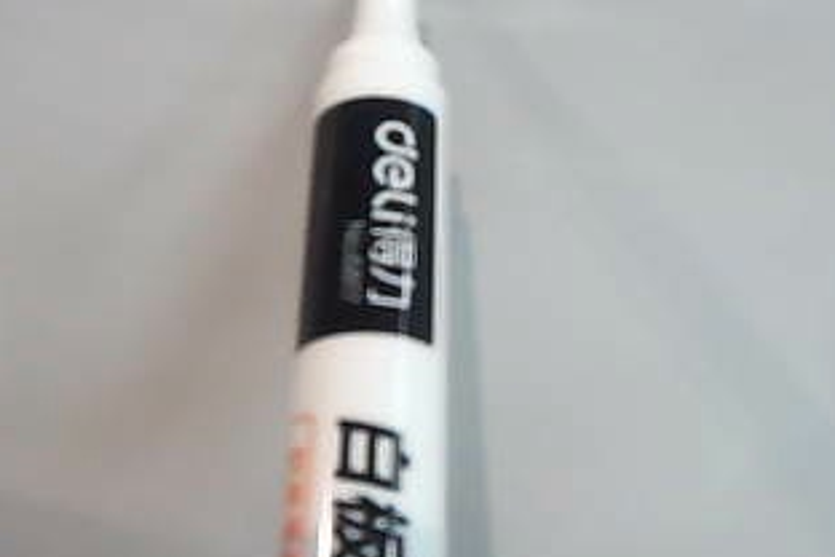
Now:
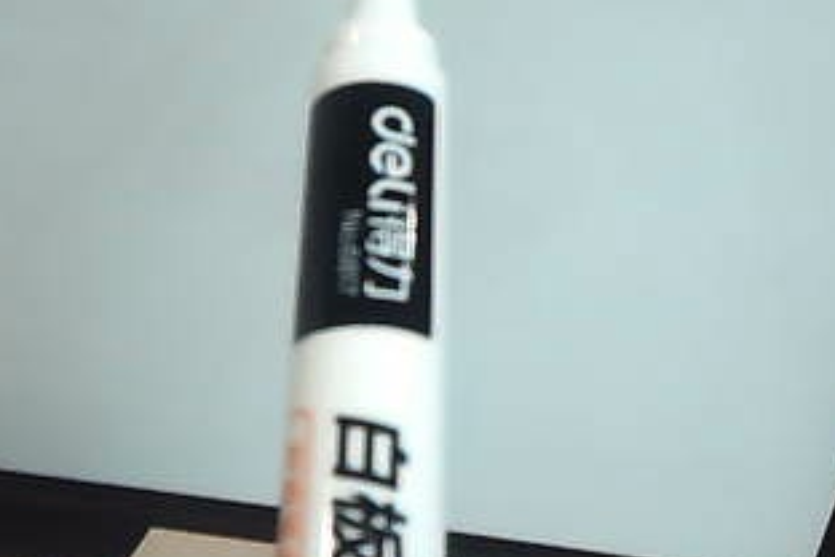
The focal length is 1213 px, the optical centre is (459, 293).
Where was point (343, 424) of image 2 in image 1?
moved
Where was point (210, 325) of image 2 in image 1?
out of view
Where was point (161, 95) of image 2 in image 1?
[824, 285]
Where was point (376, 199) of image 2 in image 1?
moved
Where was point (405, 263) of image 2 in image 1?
moved
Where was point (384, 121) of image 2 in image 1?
moved
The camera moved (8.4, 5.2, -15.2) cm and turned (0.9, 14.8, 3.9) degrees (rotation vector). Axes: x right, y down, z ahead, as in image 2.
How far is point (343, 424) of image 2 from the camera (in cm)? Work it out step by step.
Same point in image 1: it moved, so can't triangulate
Estimated depth ≈ 9.9 cm
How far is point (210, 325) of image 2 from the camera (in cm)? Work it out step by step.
Same point in image 1: out of view, so can't triangulate
Estimated depth ≈ 36.3 cm
